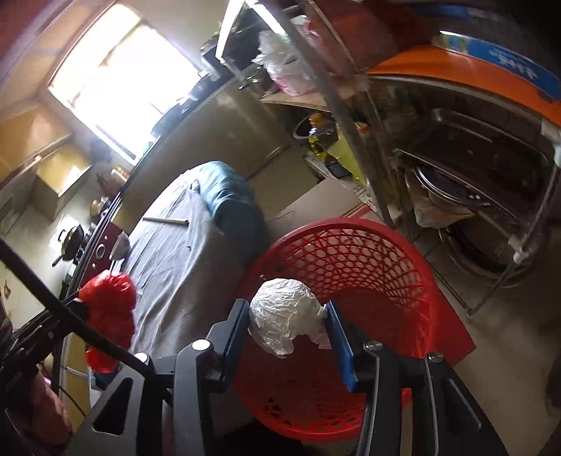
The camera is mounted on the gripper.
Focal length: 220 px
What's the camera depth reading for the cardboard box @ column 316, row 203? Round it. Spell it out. forty-seven centimetres
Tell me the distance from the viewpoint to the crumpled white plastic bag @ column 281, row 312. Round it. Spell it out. nine centimetres
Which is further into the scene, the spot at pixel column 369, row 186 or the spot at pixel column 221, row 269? the spot at pixel column 369, row 186
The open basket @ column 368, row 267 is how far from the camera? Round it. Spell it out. twenty-six centimetres
